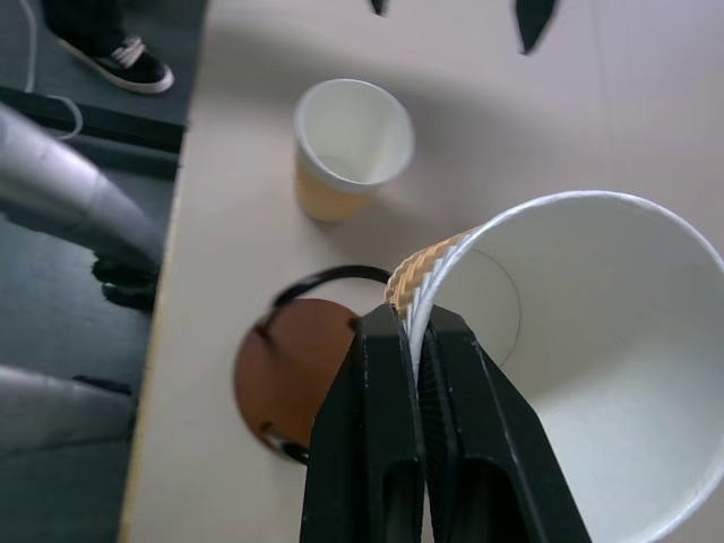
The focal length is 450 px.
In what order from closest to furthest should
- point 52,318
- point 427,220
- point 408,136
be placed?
point 408,136
point 427,220
point 52,318

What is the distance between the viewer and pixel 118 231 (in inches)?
21.29

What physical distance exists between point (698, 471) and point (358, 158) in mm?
275

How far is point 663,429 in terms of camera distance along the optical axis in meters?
0.100

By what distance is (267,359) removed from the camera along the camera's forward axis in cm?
30.1

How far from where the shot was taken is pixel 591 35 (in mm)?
480

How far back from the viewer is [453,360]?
0.070 metres

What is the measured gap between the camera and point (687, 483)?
89 millimetres

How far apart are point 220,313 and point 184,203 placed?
0.084 metres

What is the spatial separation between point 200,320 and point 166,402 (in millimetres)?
55

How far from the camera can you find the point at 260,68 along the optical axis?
0.360 m

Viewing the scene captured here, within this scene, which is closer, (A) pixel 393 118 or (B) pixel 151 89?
(A) pixel 393 118

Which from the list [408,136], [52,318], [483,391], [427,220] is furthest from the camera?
[52,318]

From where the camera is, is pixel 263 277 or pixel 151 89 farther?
pixel 151 89

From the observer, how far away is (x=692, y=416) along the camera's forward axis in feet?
0.317

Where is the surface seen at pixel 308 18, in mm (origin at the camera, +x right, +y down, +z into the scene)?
(-42, -219, 383)

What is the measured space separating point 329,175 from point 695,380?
0.673 feet

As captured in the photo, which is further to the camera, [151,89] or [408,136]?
[151,89]

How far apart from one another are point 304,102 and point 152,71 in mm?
1051

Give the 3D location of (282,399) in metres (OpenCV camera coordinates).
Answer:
(-0.050, 0.085, 0.295)

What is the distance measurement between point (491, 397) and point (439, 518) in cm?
1.9

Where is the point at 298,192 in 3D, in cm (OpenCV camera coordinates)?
(-4.3, -5.7, 32.5)

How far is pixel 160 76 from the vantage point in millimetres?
1129
